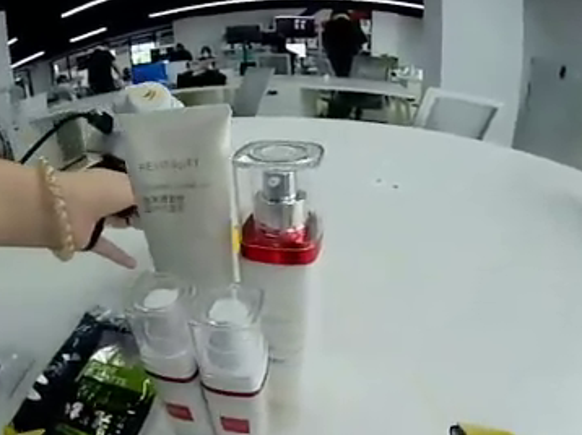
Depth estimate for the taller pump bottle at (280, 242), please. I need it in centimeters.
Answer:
15.6 cm.
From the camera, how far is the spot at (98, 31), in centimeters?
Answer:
459.2 cm.
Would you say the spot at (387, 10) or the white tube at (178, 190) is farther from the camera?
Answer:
The spot at (387, 10).
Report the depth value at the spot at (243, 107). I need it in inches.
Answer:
83.9 in.
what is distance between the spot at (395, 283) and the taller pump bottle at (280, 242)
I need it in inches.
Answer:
8.7 in.
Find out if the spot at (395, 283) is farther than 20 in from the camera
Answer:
No.
